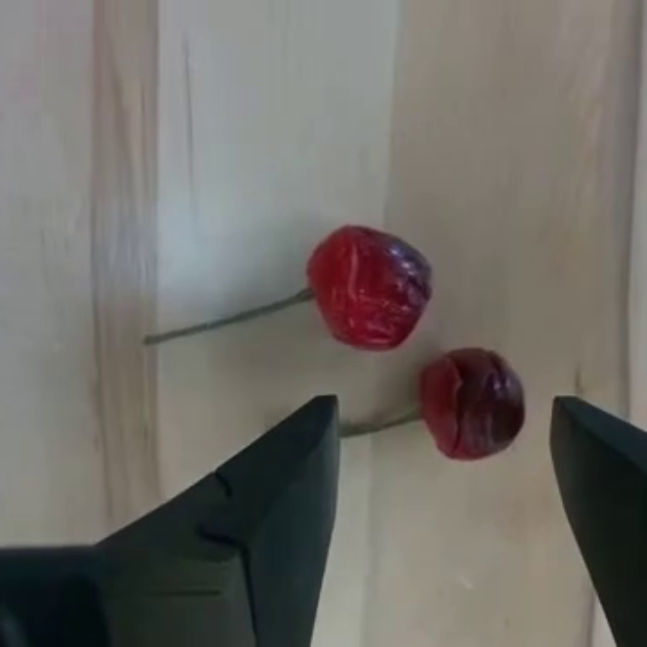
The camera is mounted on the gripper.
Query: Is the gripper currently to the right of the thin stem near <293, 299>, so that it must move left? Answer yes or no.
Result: Yes
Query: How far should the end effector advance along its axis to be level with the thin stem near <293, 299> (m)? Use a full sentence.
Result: The fingertips would come level with the thin stem near <293, 299> after a forward move of 0.016 meters.
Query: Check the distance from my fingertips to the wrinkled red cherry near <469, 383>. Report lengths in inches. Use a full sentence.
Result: The gap from the gripper tips to the wrinkled red cherry near <469, 383> is around 0.3 inches.
